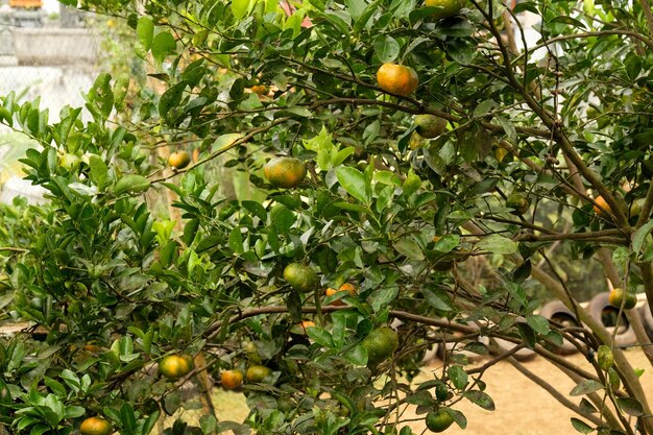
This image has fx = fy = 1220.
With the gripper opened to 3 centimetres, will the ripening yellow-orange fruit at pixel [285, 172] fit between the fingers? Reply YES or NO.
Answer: NO
